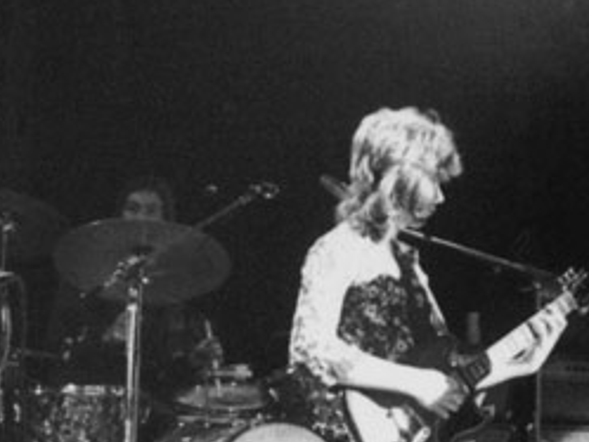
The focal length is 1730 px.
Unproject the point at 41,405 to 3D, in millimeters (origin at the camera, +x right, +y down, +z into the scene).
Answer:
(-1229, 902, 8578)

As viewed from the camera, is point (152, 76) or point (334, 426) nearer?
point (334, 426)

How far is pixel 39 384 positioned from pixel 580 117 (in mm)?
3945

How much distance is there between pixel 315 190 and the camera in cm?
1044

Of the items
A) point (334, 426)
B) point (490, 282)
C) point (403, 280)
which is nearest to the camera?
point (403, 280)

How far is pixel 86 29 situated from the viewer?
33.0ft

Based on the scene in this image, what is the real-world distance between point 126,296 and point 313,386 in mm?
1057

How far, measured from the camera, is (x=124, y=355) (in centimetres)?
908

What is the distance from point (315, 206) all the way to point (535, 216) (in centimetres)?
138

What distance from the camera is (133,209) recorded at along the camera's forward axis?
9494 mm

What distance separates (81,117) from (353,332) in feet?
13.5

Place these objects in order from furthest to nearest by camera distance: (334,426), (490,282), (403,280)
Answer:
(490,282), (334,426), (403,280)

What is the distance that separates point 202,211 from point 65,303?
118 cm

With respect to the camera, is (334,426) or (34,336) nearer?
(334,426)

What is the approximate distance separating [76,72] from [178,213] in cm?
104

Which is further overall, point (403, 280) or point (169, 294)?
point (169, 294)

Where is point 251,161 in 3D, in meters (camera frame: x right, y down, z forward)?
(-0.25, -0.35, 10.44)

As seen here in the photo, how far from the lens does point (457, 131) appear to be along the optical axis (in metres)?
10.6

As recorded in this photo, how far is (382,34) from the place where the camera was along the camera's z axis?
10589 mm

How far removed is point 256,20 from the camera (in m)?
10.4

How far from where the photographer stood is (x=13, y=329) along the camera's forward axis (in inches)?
313

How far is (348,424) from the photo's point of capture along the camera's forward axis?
6511 mm

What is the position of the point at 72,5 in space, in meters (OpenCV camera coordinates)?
(-1.25, -1.22, 10.04)
